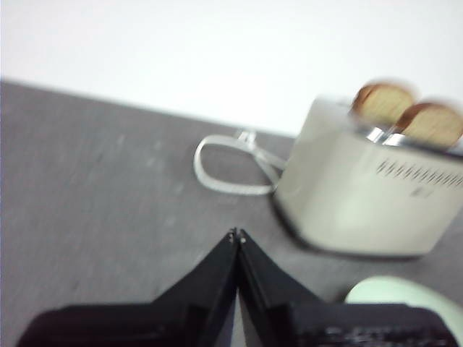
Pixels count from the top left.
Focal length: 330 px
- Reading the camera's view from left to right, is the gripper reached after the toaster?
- No.
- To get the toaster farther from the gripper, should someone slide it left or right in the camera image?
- Right.
